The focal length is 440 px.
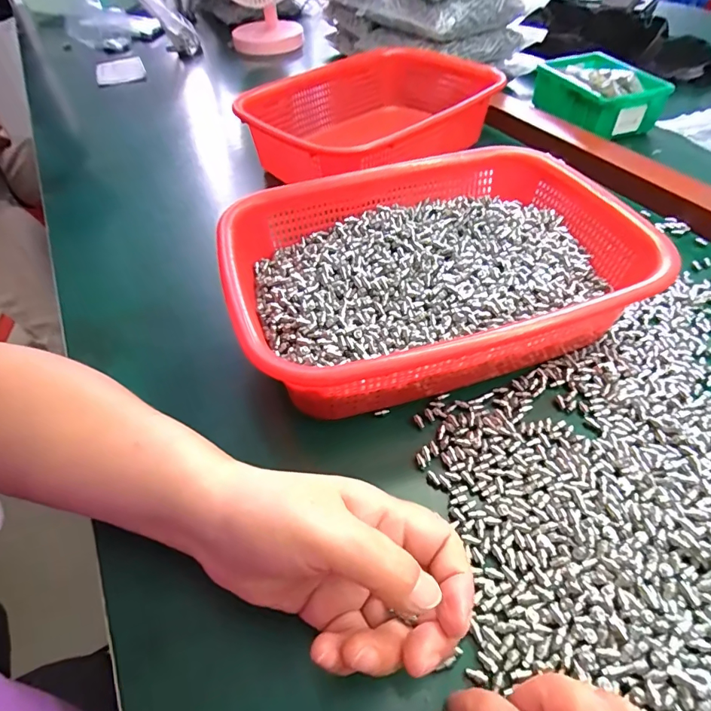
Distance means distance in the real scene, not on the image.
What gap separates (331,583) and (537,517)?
120 millimetres

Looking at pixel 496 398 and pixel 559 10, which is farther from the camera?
pixel 559 10

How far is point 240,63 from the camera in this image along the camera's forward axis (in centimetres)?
84.7

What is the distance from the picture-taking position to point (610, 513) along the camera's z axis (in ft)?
0.790

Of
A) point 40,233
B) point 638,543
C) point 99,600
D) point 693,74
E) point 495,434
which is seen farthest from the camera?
point 40,233

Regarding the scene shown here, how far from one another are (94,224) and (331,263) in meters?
0.332

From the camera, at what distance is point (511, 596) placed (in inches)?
8.63

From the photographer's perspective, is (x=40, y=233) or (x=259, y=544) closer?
(x=259, y=544)

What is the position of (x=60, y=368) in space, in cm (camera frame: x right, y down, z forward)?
(-17.6, 0.8, 26.2)

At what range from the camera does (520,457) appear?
269mm

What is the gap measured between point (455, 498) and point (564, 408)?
0.102m

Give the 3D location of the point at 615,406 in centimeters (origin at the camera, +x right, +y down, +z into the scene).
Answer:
(17.2, 3.4, 29.0)

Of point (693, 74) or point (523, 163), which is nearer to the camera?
point (523, 163)

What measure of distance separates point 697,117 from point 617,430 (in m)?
0.540

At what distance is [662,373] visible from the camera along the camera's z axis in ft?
1.009

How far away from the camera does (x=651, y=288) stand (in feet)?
0.881

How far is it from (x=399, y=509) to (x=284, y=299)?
0.168 meters

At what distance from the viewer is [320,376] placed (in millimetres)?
228

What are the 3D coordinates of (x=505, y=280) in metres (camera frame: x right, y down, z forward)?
(0.108, -0.054, 0.317)

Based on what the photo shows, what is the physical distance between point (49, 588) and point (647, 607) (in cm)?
82.3

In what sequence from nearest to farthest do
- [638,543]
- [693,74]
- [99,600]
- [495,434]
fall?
1. [638,543]
2. [495,434]
3. [693,74]
4. [99,600]

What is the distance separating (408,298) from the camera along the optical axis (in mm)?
324

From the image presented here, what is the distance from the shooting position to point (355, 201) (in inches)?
14.99
